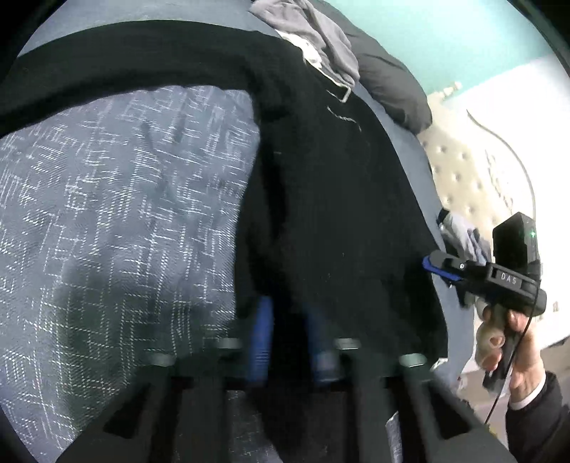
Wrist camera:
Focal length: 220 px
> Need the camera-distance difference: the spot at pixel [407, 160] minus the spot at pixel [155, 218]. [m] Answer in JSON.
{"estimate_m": 0.62}
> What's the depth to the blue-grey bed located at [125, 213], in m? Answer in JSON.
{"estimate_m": 0.09}
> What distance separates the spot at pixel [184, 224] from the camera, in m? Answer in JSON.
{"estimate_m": 0.11}
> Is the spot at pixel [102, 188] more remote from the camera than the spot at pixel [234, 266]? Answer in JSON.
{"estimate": false}
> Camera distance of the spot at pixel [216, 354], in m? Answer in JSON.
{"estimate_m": 0.08}
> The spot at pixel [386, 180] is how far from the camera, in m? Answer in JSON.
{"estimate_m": 0.36}
